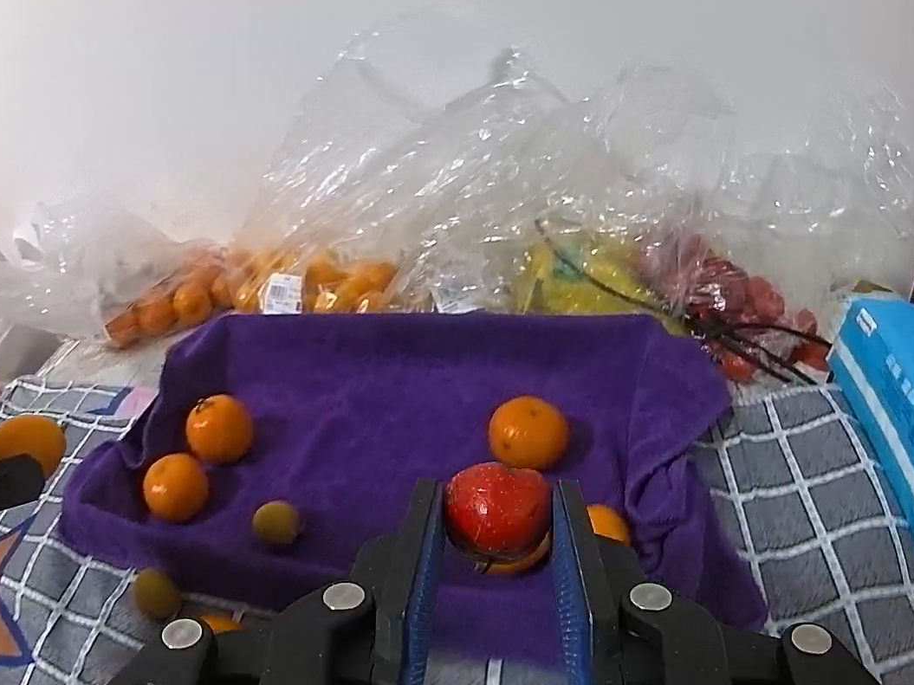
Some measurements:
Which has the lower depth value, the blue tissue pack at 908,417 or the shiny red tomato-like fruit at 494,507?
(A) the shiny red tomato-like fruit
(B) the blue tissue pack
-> (A) the shiny red tomato-like fruit
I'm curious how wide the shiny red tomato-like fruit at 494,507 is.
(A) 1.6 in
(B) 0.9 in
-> (B) 0.9 in
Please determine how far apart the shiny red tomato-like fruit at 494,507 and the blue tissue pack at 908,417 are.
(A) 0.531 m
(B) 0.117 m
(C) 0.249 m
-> (C) 0.249 m
